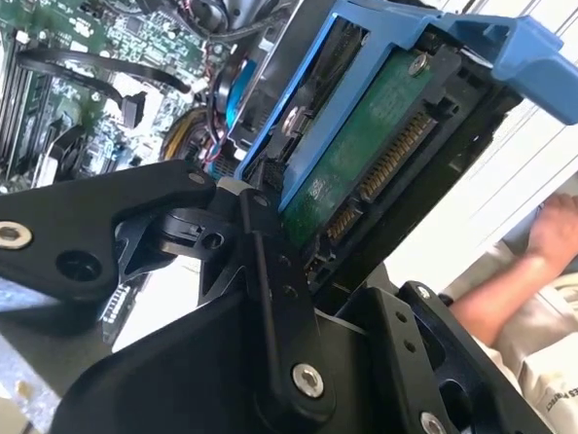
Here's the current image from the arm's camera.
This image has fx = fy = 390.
Work out how far the spot at (444, 429) is from the spot at (363, 163). Use millimeters. Answer in JSON.
=> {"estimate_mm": 62}
Tell me the distance from the viewpoint to the spot at (444, 429). Use millimeters. Answer in JSON.
=> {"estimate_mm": 70}
Looking at this photo, what's the depth of the spot at (260, 349) (millimeters)? Answer in JSON.
=> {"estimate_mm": 68}
What's the as-the-crow-flies distance from the spot at (519, 341) to the spot at (260, 349) (millimeters)? Answer in JSON.
=> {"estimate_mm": 630}
Distance from camera to the spot at (545, 356) minus distance to the spot at (324, 154): what is it (millimeters)? Answer in JSON.
=> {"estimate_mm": 397}
